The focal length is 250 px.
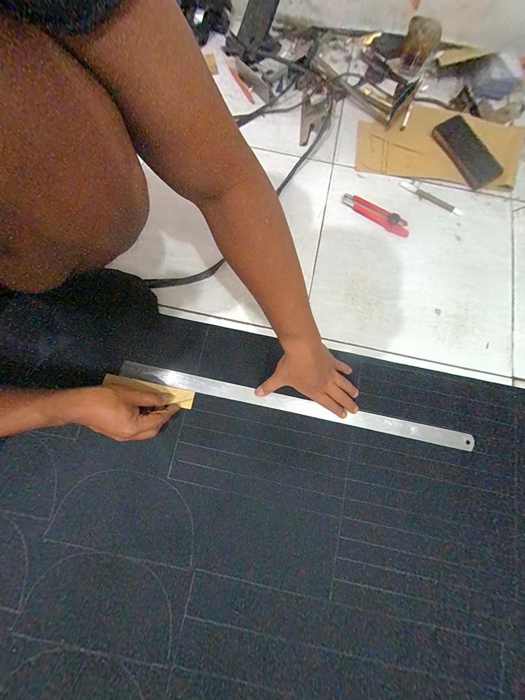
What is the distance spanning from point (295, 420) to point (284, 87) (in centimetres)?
75.1

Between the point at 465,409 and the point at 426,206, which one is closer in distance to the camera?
the point at 465,409

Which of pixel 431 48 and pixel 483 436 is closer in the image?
pixel 483 436

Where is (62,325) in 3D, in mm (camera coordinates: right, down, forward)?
(-314, -38, 394)

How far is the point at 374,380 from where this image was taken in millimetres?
454

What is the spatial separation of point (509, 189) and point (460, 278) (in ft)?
0.830

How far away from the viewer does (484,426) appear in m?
0.435

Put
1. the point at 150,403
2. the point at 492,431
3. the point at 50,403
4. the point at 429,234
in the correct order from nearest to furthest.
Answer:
the point at 50,403 < the point at 150,403 < the point at 492,431 < the point at 429,234

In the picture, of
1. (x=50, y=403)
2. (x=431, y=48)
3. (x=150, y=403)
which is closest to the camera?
(x=50, y=403)

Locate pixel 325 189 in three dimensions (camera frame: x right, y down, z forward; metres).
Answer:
(0.137, -0.348, 0.543)

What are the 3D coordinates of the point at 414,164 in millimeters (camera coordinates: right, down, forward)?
(336, -411, 556)

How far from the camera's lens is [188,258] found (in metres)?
0.492

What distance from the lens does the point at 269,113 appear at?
1.860ft

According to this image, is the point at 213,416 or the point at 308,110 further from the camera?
the point at 308,110

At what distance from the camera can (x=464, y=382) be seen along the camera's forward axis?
1.503 ft

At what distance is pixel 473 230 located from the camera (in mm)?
524

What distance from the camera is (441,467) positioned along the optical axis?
1.378 feet

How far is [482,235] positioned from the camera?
0.523 m

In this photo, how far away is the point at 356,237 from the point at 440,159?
0.272 m

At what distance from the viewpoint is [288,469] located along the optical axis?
430 mm

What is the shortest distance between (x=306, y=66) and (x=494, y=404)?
77.5cm

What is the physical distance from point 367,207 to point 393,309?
22.1 cm

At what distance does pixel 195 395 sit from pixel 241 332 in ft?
0.459
